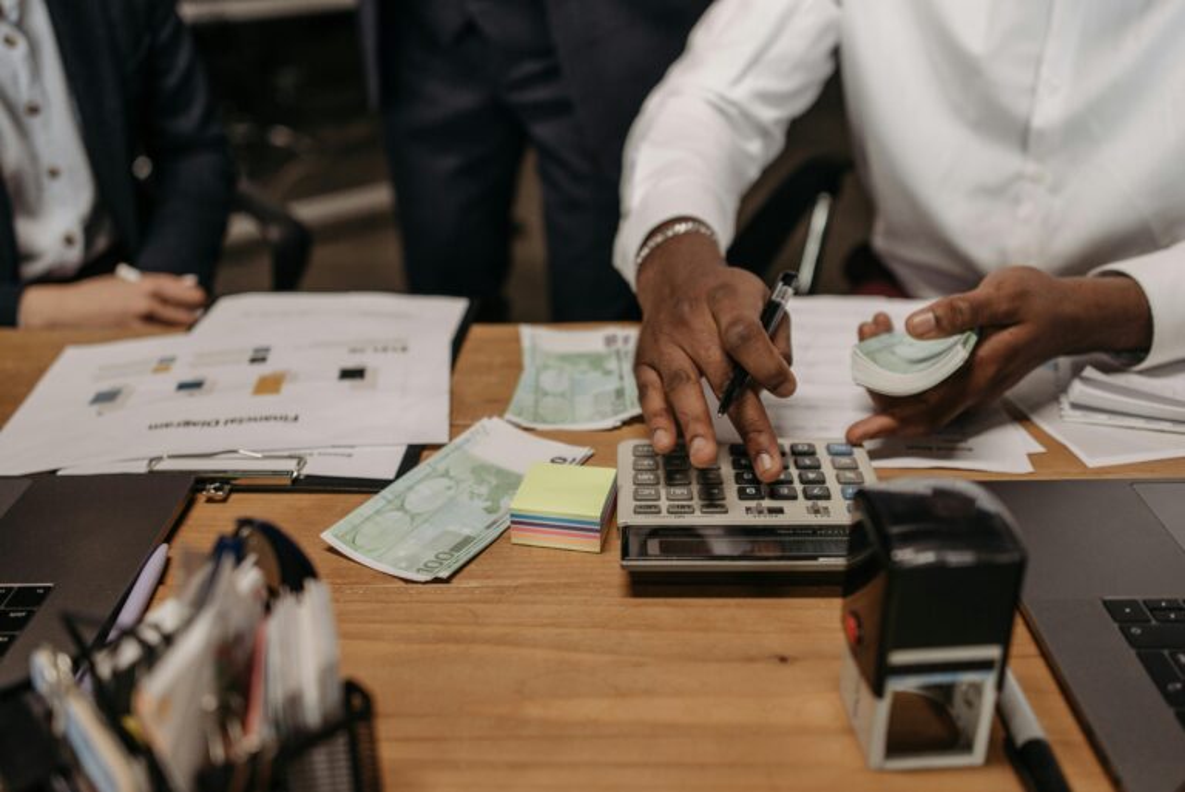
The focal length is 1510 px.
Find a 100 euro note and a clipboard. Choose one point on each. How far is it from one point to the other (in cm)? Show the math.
100 euro note: pixel (448, 502), depth: about 91.3 cm
Clipboard: pixel (284, 463), depth: about 94.9 cm
Gap across the image: about 10.8 cm
Depth gap = 94.9 - 91.3 = 3.6 cm
Total distance = sqrt(gap across the image^2 + depth gap^2) = sqrt(10.8^2 + 3.6^2) = 11.4 cm
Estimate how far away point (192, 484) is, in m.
0.932
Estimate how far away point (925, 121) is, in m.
1.194
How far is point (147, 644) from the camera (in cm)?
65.8
